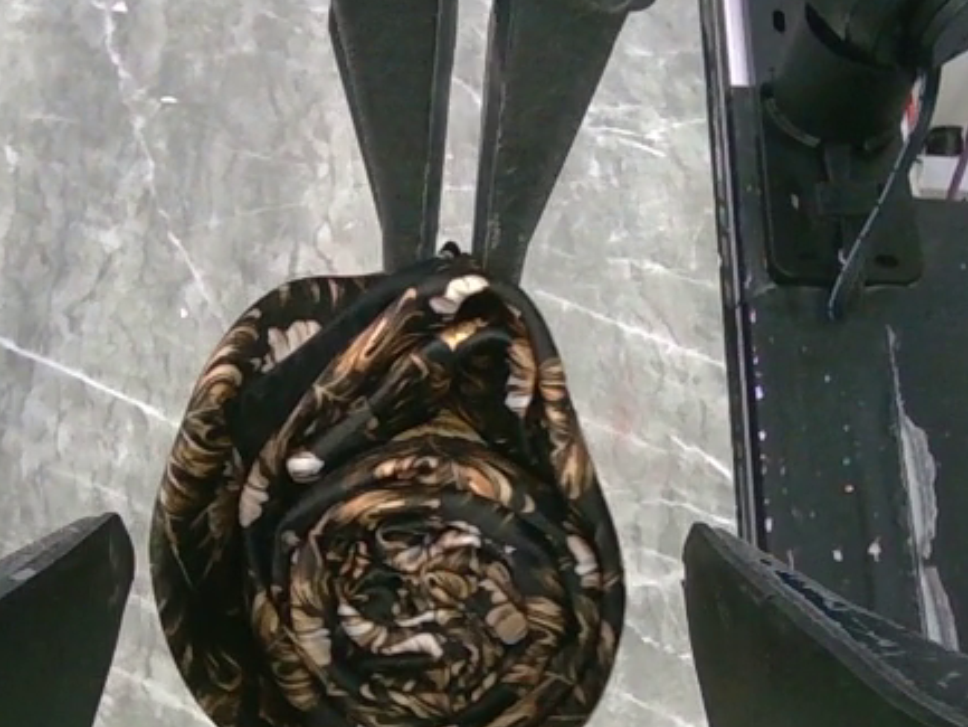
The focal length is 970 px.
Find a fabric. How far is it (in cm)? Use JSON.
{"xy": [387, 558], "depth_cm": 14.3}
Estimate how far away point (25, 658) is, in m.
0.113
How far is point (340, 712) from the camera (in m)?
0.142
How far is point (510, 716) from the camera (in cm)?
14.0
